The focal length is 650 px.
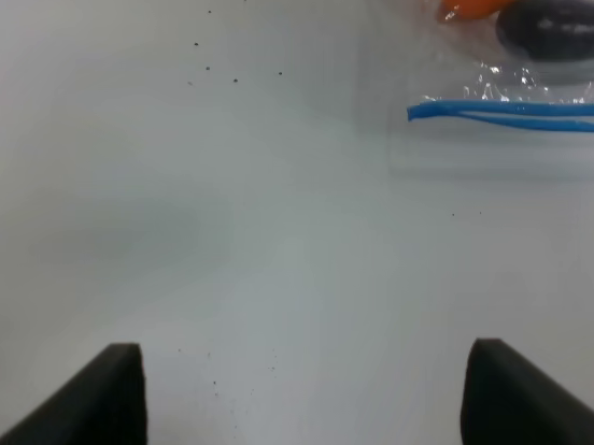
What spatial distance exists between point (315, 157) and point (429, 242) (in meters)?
0.102

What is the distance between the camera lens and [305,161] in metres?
0.463

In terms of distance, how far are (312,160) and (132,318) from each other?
16.6 centimetres

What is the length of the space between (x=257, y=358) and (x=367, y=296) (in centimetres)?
7.7

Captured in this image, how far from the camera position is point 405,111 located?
49.1 cm

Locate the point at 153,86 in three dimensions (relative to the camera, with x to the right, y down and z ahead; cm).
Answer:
(-11.0, -10.4, 50.0)

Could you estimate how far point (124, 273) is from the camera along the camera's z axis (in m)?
0.409

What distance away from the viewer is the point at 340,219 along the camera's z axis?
433 millimetres

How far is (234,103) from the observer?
49.3 centimetres

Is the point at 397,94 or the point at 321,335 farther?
the point at 397,94

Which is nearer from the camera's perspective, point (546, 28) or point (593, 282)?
point (593, 282)

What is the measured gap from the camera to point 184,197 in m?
0.445

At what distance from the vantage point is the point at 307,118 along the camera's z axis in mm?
486

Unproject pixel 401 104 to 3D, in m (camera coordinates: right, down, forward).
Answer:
(0.079, -0.089, 0.495)

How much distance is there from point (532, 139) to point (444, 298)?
15.1 centimetres

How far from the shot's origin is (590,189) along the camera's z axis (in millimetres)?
446

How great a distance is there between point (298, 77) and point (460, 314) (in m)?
0.224

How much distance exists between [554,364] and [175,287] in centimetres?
22.5

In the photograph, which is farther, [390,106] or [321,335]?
[390,106]

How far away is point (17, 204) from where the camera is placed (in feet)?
1.449

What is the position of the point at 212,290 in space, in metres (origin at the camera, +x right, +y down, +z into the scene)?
(-0.052, 0.042, 0.402)
